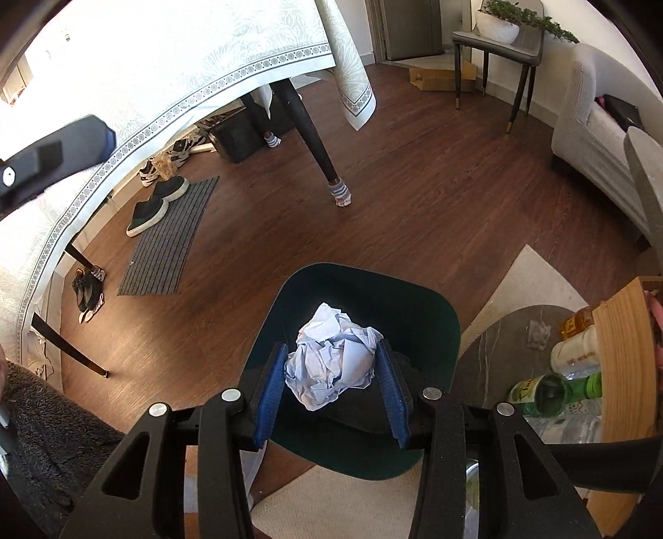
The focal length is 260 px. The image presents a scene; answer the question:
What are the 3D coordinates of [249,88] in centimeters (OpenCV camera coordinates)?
(-13.4, -31.6, 31.7)

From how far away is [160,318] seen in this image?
27.12 inches

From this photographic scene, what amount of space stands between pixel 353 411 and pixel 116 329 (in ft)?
3.001

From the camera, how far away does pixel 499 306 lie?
51.3 cm

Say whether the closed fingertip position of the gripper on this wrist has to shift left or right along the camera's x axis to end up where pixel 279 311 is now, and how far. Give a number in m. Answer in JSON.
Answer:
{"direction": "left", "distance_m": 0.065}

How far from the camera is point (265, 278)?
67.7 cm

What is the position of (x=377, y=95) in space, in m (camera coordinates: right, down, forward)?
(0.263, -1.030, 1.136)

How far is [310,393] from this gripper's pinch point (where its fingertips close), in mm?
30

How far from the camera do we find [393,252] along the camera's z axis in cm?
64.1

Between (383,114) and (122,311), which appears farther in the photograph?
(383,114)

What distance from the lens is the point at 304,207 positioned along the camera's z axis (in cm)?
77.7

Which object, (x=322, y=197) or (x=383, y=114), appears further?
(x=383, y=114)

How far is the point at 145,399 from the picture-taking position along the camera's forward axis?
0.567 metres

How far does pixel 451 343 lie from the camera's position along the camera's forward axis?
0.844ft

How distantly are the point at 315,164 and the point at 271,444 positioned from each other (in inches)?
35.32

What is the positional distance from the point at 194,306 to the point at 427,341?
643 mm

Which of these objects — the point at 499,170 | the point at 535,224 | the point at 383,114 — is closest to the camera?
the point at 535,224

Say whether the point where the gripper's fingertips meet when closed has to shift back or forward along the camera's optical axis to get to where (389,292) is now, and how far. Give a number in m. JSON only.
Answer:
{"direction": "forward", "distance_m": 0.188}

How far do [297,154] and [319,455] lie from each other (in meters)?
1.005

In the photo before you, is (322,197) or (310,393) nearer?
(310,393)

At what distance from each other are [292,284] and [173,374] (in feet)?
1.809

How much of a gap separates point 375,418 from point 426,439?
0.460m

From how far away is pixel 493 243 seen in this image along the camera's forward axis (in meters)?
0.595

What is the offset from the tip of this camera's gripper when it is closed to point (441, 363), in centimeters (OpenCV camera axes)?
(13.5, 6.6, 15.0)

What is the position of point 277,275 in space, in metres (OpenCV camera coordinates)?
(-0.142, -0.011, 0.674)

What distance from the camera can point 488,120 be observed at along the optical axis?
0.896 meters

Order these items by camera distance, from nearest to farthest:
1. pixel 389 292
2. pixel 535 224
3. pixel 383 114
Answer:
1. pixel 389 292
2. pixel 535 224
3. pixel 383 114
